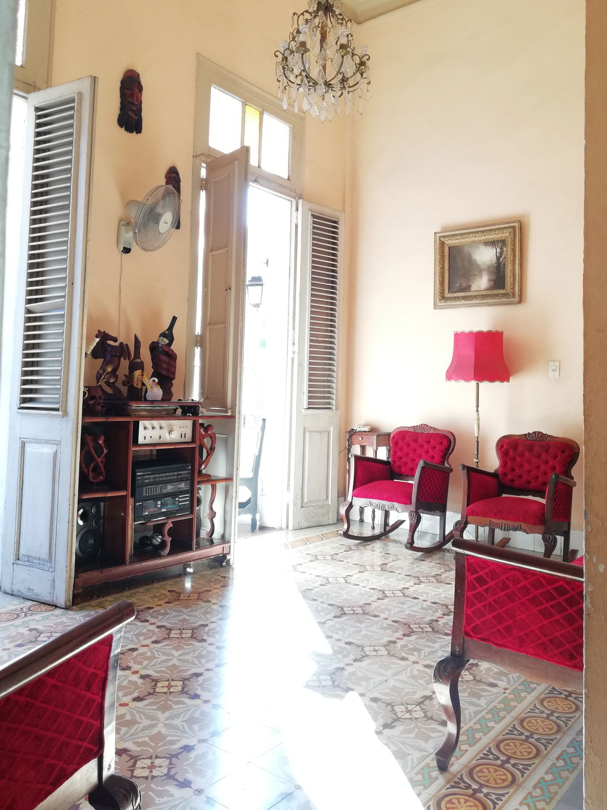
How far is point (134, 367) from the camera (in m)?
3.985
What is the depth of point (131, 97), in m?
4.345
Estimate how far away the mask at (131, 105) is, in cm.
439.0
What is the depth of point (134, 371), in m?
3.985
